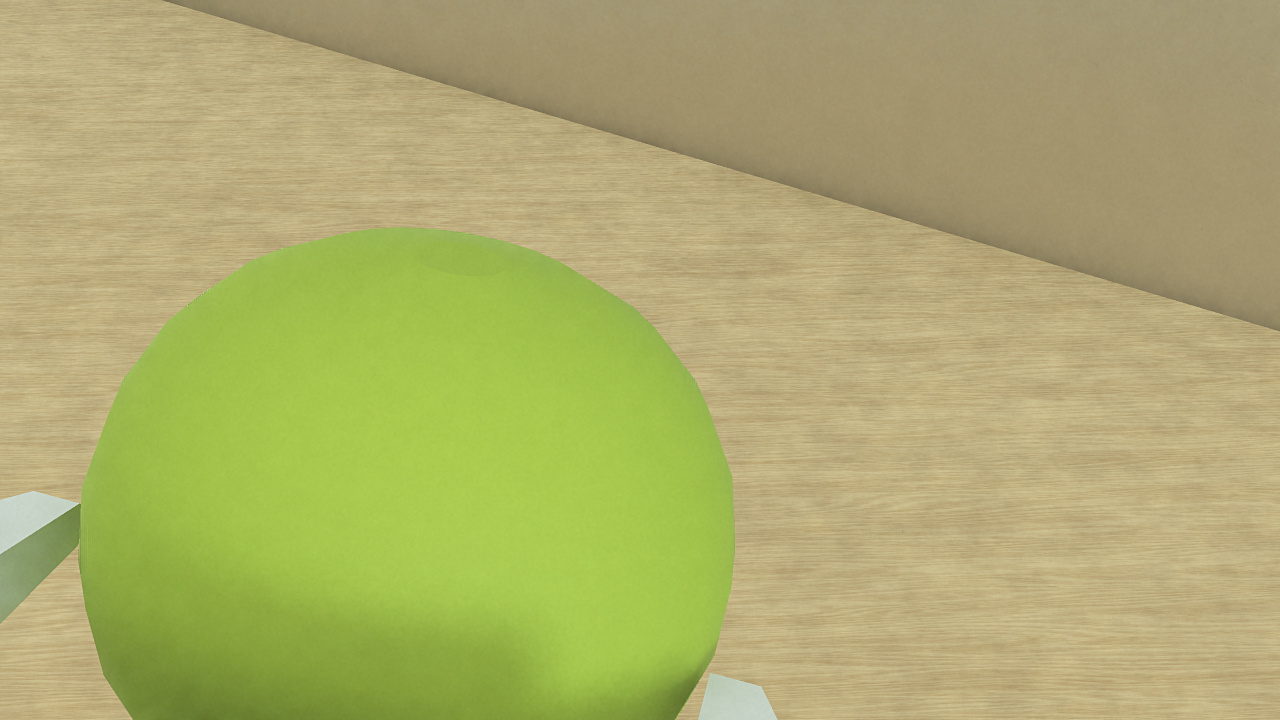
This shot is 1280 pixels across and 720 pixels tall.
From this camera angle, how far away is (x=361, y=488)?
0.474 ft

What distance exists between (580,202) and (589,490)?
2.383 m

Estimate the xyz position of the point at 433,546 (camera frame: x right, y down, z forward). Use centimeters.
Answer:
(-2.1, 1.9, 14.4)

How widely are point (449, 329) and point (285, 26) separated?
3.098 m

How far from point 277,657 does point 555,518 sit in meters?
0.031

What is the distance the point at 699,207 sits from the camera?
2506 millimetres

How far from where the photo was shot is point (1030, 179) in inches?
91.07

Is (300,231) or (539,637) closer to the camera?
(539,637)

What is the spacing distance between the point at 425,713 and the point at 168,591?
0.097ft

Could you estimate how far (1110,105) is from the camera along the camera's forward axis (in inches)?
85.93

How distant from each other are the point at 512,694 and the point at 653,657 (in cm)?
1.7

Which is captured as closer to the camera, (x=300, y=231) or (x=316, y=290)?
(x=316, y=290)

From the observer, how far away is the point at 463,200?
8.255 feet

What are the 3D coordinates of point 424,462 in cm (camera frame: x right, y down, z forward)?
(-2.2, 1.0, 14.6)

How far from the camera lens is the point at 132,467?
0.155 meters

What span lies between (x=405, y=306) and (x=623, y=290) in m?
2.128

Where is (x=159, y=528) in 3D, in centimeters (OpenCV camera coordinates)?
(-5.0, 1.7, 15.0)

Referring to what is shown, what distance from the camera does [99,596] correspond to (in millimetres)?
159

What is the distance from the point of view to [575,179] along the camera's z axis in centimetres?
258.5

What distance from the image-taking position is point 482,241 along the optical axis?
0.180m
